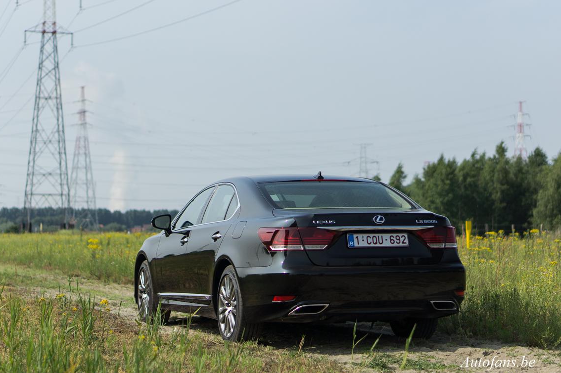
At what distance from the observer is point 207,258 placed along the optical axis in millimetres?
7263

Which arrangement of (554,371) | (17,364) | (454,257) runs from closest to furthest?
(17,364)
(554,371)
(454,257)

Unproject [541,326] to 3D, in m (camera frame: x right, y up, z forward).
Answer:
(2.35, -1.26, 6.81)

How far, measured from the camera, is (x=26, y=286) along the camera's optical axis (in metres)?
13.0

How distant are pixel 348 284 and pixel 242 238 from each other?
3.45 ft

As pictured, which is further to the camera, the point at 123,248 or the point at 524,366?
the point at 123,248

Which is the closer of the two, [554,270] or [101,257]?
[554,270]

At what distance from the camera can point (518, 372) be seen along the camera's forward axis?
5.59 meters

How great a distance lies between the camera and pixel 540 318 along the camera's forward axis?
23.1ft

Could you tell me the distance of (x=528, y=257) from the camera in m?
10.9

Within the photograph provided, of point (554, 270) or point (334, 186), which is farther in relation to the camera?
point (554, 270)

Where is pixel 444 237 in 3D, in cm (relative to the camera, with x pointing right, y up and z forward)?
(143, -44, 657)

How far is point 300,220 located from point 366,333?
6.81ft

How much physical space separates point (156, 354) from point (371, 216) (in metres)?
2.65

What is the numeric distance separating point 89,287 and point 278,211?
7967mm

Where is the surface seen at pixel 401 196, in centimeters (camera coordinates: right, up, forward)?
(117, -10, 726)

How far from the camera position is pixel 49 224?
75222mm

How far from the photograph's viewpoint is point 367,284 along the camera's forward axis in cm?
621

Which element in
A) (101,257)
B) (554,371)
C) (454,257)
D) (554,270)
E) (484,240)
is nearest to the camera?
(554,371)

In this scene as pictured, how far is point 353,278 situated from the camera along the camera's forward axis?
617 cm

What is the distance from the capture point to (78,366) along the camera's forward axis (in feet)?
14.0

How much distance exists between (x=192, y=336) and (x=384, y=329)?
2.22 metres

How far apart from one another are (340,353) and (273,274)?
909 mm
